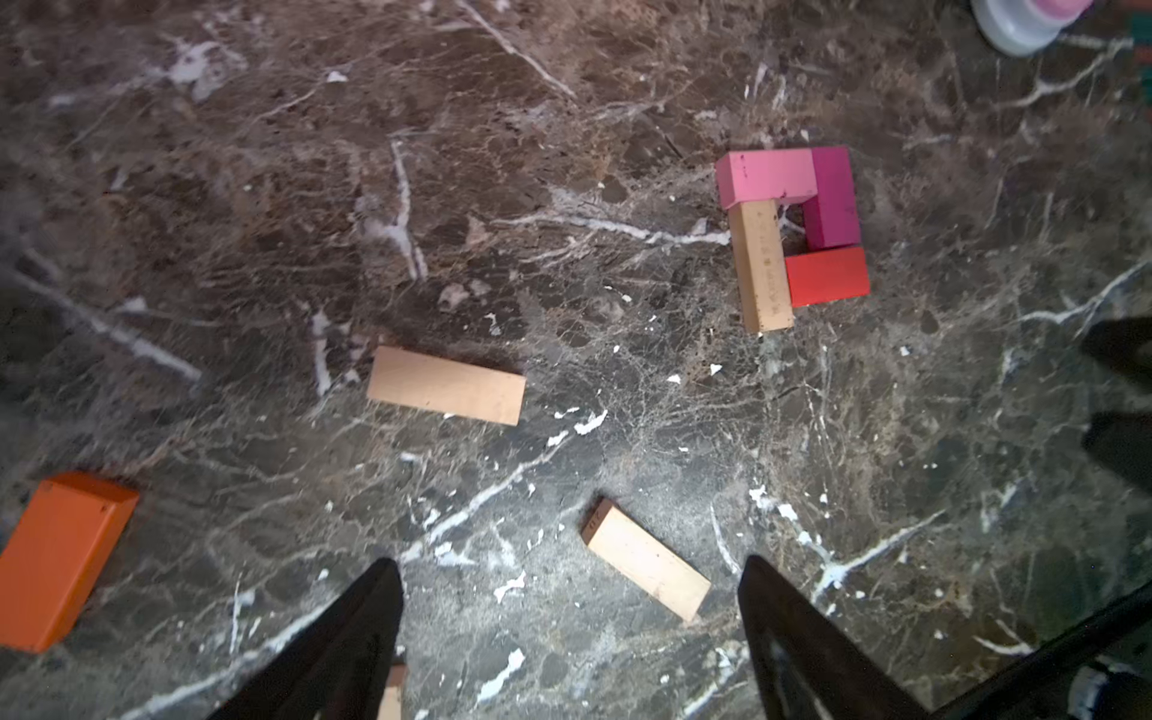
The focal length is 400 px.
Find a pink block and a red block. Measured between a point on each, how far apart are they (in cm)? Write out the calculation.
Pink block: pixel (753, 173), depth ~ 24.8 cm
Red block: pixel (830, 273), depth ~ 25.7 cm
Gap across the image ~ 7.7 cm
Depth gap = 25.7 - 24.8 = 0.9 cm
Distance = sqrt(gap across the image**2 + depth gap**2) = sqrt(7.7**2 + 0.9**2) = 7.8 cm
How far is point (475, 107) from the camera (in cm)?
22.7
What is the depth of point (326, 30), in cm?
21.2
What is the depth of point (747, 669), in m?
0.249
